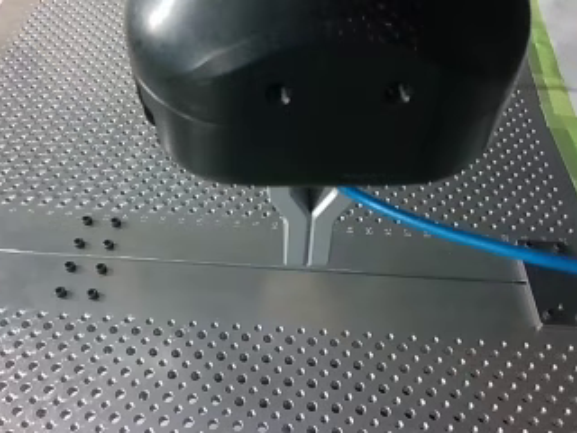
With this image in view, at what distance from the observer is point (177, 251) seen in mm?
548

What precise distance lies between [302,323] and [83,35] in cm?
56.5

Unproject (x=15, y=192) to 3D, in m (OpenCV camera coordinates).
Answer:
(-0.299, -0.027, 0.591)

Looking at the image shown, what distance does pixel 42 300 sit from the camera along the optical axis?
1.649 feet

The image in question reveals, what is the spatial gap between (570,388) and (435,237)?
0.603ft

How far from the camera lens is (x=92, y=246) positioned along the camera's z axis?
0.547 meters

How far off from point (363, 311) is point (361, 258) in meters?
0.061

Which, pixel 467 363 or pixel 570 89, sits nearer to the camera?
pixel 467 363

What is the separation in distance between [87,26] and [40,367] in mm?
554

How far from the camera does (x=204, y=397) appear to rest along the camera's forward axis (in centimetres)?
45.0

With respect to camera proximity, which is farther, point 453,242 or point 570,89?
point 570,89

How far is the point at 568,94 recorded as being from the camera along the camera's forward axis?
752 mm

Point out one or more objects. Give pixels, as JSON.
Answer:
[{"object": "blue cable", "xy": [460, 235]}]

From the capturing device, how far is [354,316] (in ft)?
1.667

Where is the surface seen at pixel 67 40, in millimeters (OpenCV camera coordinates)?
(-320, -255, 791)

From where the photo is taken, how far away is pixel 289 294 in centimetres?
52.1

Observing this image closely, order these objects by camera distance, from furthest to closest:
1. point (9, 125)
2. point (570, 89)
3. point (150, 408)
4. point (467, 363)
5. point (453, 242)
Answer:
point (570, 89)
point (9, 125)
point (453, 242)
point (467, 363)
point (150, 408)

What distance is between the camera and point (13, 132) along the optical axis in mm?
655
